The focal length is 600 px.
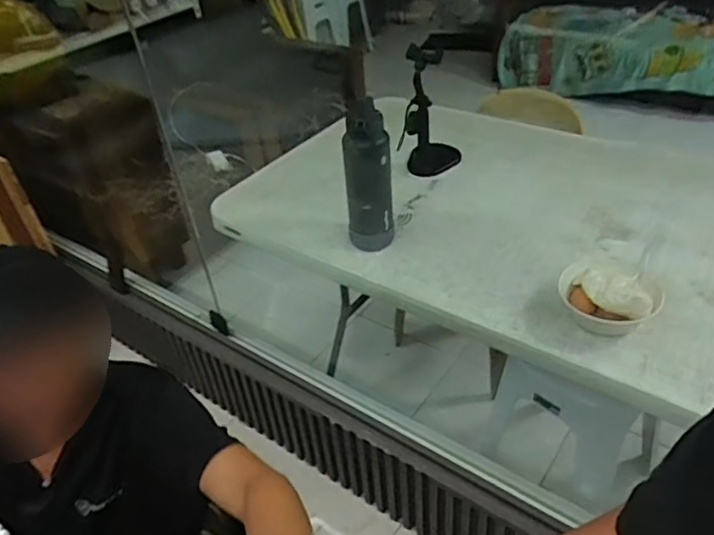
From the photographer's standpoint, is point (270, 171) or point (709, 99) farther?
point (709, 99)

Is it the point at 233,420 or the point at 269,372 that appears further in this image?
the point at 233,420

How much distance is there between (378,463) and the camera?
1.47 m

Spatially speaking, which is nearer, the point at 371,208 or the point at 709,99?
the point at 371,208

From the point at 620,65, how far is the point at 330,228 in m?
1.89

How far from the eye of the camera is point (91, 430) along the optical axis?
86.4 cm

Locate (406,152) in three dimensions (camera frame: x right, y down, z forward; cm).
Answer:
(12.0, -27.7, 144.6)

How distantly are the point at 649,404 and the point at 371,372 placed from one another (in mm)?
1043

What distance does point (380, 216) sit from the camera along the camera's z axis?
1.20 meters

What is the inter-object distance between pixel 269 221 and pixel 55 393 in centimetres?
60.5

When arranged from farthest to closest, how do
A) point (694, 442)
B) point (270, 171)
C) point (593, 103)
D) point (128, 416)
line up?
point (593, 103) → point (270, 171) → point (128, 416) → point (694, 442)

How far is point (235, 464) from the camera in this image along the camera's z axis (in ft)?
2.29

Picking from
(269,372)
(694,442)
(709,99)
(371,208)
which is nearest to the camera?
(694,442)

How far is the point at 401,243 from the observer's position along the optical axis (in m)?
1.23

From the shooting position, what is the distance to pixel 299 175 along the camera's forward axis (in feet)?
4.58

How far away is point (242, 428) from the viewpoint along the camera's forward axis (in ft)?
5.78

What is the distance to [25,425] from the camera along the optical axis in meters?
0.80

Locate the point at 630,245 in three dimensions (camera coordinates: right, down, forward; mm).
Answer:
(528, -42, 1163)

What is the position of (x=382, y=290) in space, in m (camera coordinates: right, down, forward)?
(0.047, 0.044, 1.138)

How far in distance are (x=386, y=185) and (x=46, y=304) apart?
63.0 cm

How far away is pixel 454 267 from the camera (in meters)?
1.18

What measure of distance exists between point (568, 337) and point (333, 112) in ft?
6.81

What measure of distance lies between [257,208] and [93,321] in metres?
0.54
